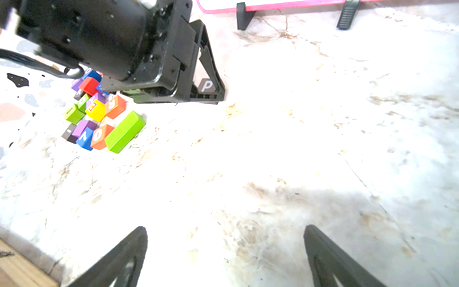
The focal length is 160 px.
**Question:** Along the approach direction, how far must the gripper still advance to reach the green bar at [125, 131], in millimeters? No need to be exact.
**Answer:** 152

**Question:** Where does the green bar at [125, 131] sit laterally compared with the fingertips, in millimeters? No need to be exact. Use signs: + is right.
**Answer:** -148

